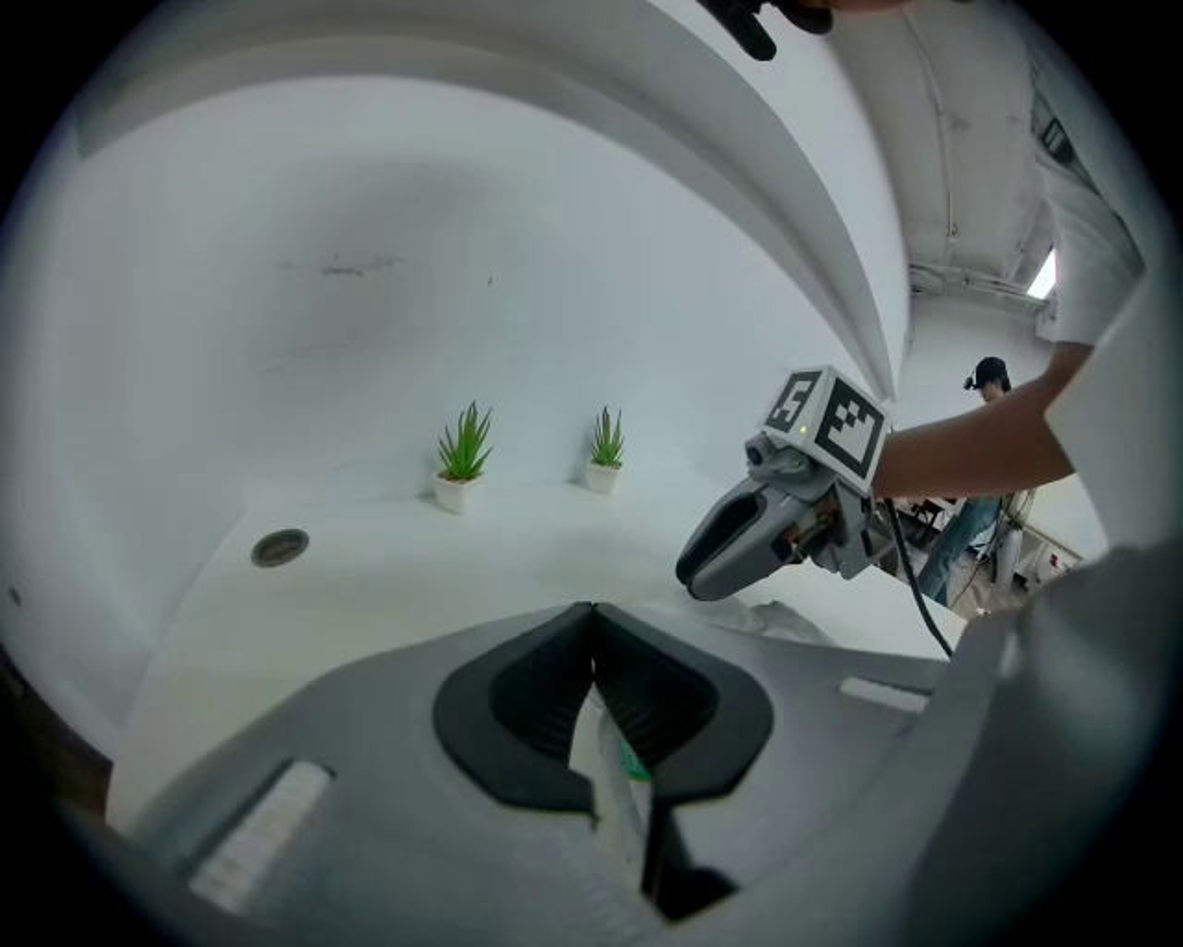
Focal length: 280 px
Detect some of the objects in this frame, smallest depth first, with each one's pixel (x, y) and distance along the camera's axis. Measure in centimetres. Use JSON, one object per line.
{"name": "green potted plant", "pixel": [463, 457], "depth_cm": 32.1}
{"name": "green potted plant", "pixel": [605, 463], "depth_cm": 44.5}

